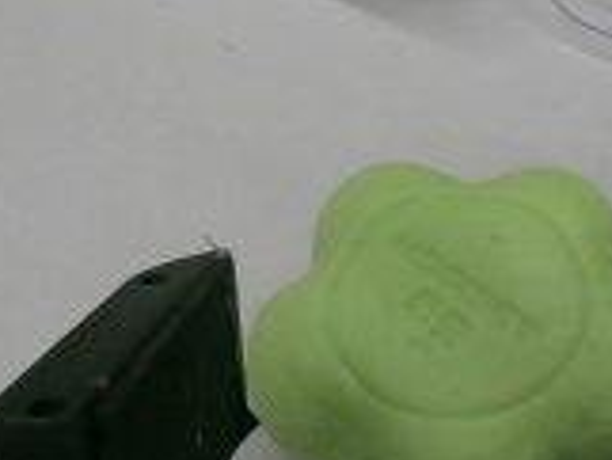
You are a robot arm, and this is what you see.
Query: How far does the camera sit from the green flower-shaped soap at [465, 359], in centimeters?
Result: 11.2 cm.
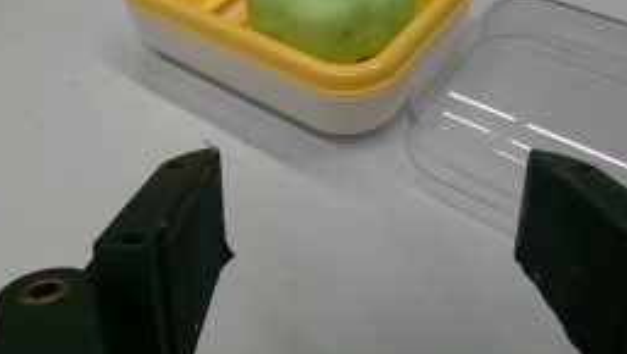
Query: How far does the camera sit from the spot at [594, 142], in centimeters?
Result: 19.5 cm.
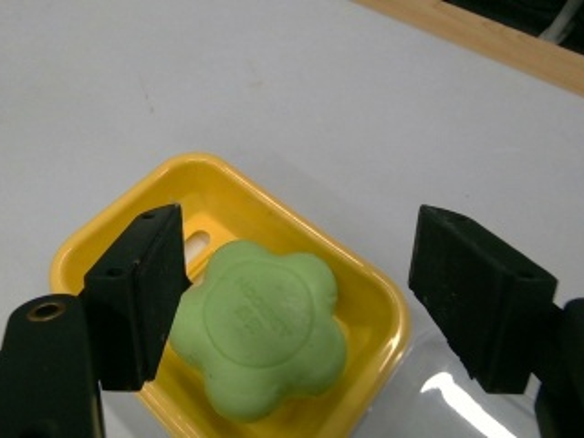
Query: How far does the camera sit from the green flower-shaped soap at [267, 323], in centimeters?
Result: 13.5 cm.
